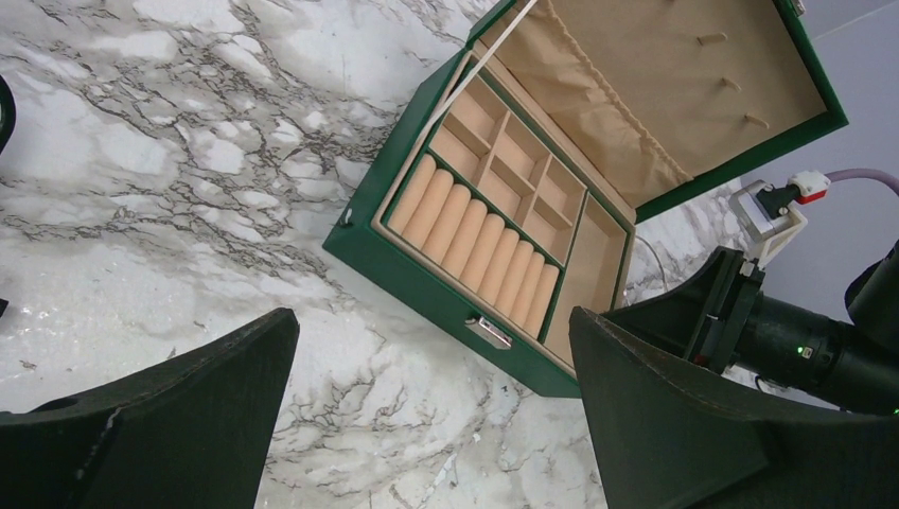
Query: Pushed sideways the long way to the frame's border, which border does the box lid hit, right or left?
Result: Left
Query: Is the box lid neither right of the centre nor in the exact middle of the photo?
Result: No
